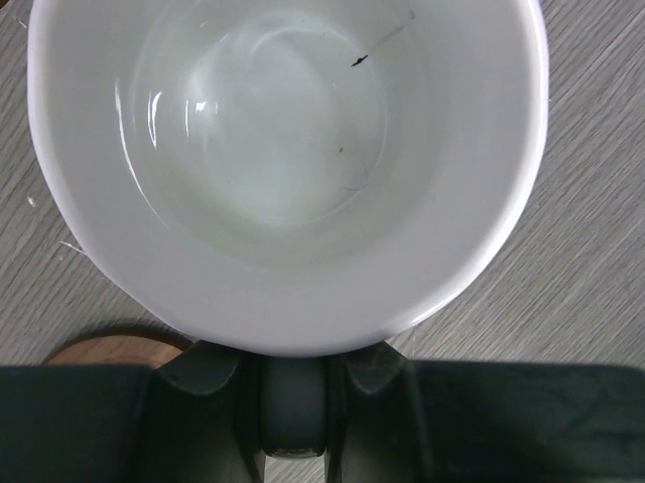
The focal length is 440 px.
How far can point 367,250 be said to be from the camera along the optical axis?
0.094 metres

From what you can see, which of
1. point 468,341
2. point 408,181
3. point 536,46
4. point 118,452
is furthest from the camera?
point 468,341

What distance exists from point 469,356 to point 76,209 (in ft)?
0.613

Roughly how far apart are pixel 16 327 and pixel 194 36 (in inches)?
5.70

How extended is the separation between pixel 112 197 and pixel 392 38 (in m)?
0.073

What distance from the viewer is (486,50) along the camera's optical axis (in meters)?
0.080

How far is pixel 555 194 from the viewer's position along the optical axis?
0.195 metres

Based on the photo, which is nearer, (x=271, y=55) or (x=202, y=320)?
(x=202, y=320)

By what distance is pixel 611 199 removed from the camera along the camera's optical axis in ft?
0.655

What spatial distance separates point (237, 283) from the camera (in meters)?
0.088

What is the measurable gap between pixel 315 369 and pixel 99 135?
6.3 cm

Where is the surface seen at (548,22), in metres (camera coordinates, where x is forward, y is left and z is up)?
(0.174, -0.088, 0.086)

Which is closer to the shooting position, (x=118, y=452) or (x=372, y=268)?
(x=118, y=452)

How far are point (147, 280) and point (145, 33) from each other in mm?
50

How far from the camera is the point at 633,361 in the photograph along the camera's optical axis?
0.746 ft

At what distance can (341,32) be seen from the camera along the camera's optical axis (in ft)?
0.387

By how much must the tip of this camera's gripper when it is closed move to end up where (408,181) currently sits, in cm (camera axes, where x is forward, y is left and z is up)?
(-4.7, -3.0, 3.3)

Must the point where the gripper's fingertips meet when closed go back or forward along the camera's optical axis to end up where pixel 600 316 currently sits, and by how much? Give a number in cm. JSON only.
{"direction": "forward", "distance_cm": 6.7}

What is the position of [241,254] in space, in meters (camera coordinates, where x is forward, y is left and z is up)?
(0.098, 0.018, -0.003)

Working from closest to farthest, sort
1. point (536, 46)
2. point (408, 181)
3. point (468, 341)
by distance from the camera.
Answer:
point (536, 46) → point (408, 181) → point (468, 341)

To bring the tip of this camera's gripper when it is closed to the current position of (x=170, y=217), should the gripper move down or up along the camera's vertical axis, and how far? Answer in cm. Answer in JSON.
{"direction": "up", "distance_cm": 2.4}

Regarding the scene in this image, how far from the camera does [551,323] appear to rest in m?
0.213

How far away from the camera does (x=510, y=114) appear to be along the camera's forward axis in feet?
0.262

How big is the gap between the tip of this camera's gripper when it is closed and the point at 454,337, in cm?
9.5

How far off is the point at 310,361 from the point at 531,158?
0.187 ft

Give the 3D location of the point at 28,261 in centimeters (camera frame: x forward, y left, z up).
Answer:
(16.6, 11.6, -0.8)

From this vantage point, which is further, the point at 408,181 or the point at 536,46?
the point at 408,181
